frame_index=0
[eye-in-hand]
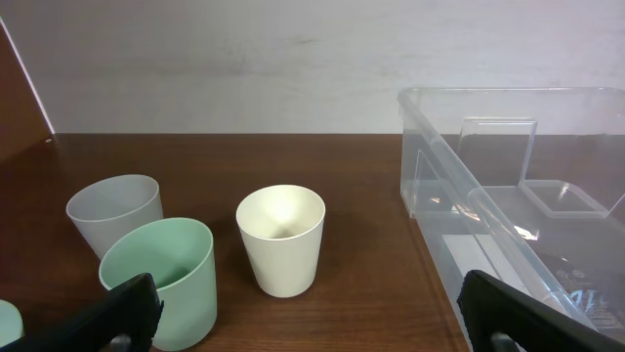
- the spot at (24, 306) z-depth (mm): 293
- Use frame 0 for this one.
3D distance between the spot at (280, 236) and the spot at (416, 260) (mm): 147
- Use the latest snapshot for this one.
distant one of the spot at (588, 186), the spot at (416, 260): spot at (588, 186)
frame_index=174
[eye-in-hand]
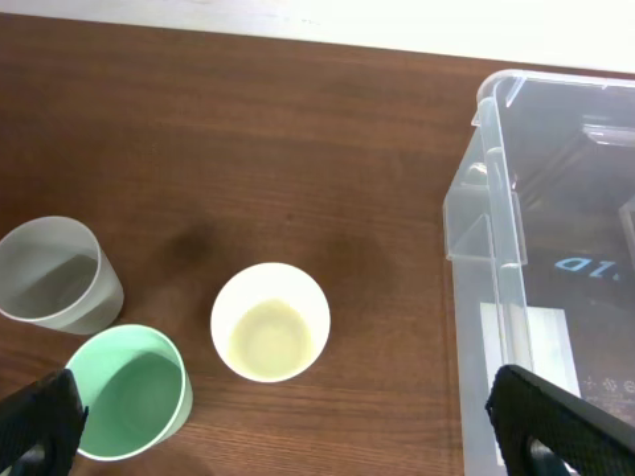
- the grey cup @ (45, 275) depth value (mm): 332
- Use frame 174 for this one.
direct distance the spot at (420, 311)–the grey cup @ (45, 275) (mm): 312
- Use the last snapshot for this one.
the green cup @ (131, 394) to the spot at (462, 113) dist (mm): 429
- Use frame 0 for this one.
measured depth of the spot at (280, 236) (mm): 327
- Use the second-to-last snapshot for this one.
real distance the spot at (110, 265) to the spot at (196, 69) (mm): 445
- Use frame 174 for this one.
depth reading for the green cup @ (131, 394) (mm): 321
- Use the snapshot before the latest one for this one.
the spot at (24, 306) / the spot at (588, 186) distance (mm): 661
